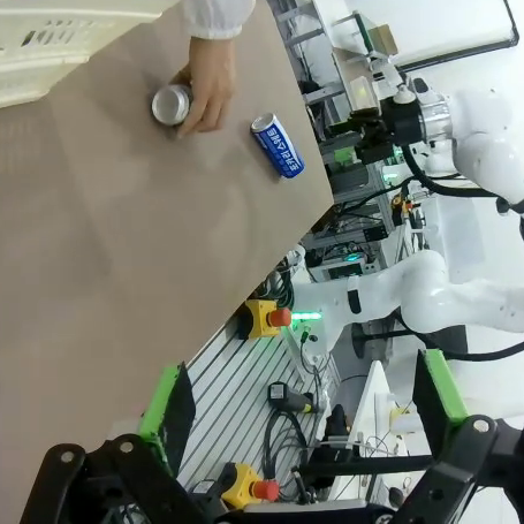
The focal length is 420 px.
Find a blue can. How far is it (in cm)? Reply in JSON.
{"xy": [267, 129], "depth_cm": 74.1}
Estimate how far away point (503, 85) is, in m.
3.399
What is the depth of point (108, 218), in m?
0.423
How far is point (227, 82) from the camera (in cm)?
50.8
